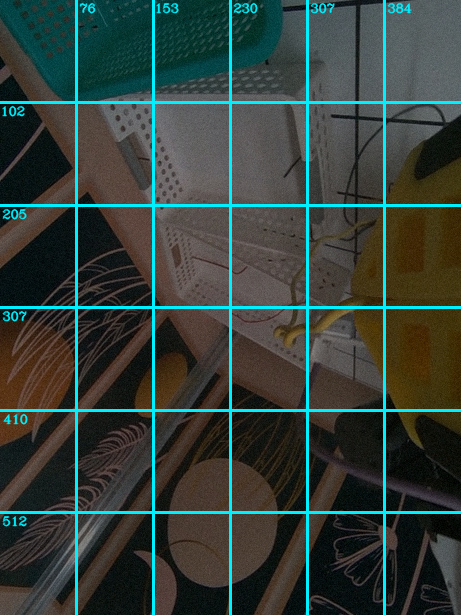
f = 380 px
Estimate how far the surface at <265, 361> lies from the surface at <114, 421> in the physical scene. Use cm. 41.4
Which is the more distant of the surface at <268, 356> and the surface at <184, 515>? surface at <268, 356>
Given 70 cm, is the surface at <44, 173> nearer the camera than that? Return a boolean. True
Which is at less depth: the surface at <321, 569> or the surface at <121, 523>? surface at <321, 569>
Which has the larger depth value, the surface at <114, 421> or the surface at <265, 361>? surface at <265, 361>
